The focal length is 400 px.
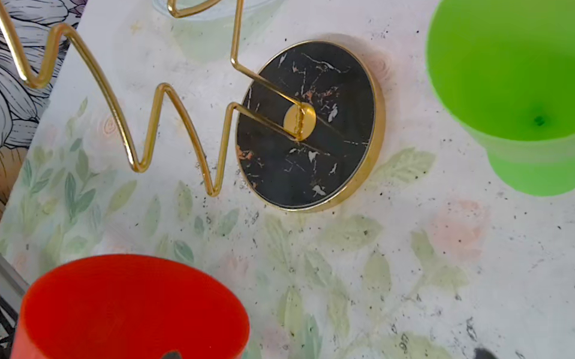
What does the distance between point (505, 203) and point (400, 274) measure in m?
0.096

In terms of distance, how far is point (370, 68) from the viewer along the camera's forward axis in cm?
36.5

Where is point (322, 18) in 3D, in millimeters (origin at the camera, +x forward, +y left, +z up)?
(404, -37, 156)

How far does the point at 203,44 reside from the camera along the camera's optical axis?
0.498 m

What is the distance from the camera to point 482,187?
0.976 feet

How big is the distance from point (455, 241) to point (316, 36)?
0.232 metres

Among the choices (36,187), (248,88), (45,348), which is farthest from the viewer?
(36,187)

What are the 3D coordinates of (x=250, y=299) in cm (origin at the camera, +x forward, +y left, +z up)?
(40.1, 3.3, -10.6)

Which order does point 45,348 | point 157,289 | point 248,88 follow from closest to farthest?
1. point 45,348
2. point 157,289
3. point 248,88

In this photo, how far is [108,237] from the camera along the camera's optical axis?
533 mm

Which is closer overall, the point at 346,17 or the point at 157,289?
the point at 157,289

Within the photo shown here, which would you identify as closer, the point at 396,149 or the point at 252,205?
the point at 396,149

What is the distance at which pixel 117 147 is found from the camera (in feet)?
1.824

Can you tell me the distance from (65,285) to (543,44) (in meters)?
0.250

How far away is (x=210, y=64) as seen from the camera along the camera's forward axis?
48.5cm

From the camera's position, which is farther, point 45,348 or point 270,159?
point 270,159

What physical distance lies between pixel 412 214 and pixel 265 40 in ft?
0.800

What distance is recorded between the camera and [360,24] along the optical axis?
14.88 inches

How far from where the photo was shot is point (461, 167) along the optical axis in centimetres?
30.8

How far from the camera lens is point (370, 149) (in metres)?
0.334

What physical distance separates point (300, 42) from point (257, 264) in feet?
0.677

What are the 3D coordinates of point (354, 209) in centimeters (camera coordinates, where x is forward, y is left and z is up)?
(35.4, -6.0, -2.4)

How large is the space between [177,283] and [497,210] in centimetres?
22.8
